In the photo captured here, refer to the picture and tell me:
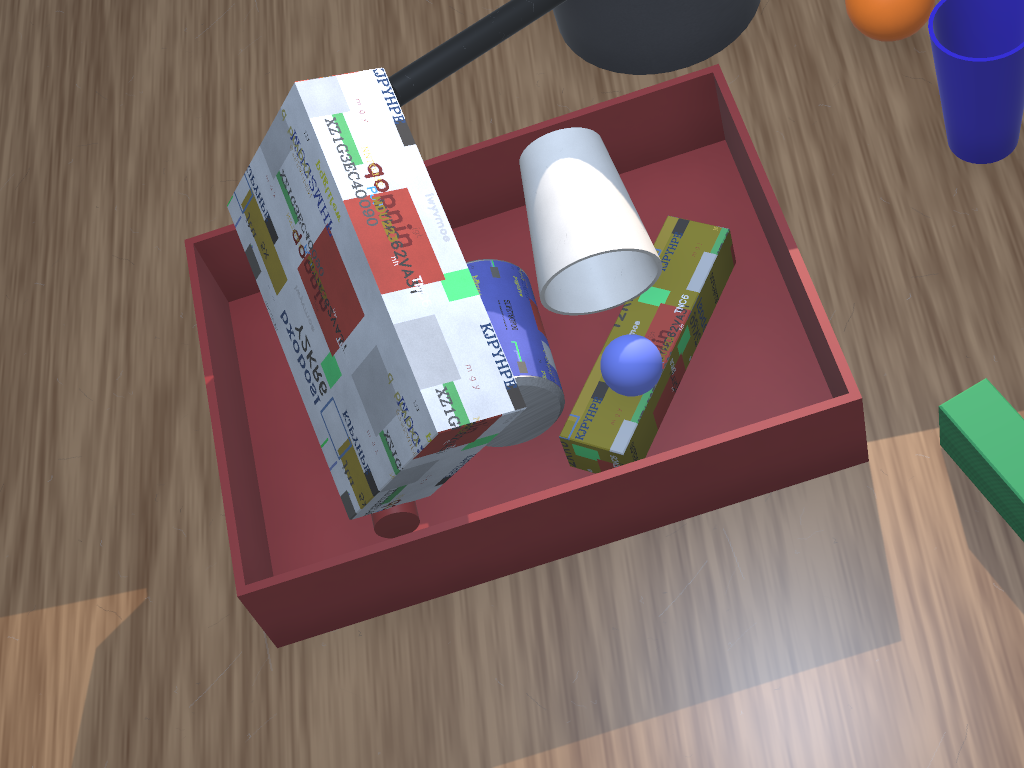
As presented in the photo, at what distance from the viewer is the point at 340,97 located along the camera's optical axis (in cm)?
102.9

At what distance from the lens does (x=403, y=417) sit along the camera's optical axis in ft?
3.285

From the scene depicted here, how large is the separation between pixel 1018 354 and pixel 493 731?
1.366 feet

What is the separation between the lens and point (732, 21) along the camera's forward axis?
1.321 meters

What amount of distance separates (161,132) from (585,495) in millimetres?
558

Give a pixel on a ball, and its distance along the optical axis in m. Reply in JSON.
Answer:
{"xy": [631, 365], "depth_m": 1.096}

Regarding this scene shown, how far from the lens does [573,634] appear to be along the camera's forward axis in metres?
1.089

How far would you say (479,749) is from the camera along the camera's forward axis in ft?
3.480

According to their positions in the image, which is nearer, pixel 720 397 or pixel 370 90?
pixel 370 90

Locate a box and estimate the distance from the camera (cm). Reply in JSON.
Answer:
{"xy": [676, 334], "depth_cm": 114.6}

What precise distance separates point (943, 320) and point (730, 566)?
226 mm

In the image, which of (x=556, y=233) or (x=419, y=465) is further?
(x=556, y=233)

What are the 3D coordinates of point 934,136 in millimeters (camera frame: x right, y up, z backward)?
(302, 177, -1243)

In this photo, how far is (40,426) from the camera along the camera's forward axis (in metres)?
1.279

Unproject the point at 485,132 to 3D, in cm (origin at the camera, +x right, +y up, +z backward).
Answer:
(-2.0, 19.4, -134.2)

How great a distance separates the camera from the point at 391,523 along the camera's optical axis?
3.675 feet

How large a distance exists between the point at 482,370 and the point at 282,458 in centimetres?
26.4

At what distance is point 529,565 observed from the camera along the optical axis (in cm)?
111.9

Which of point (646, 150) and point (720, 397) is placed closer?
point (720, 397)
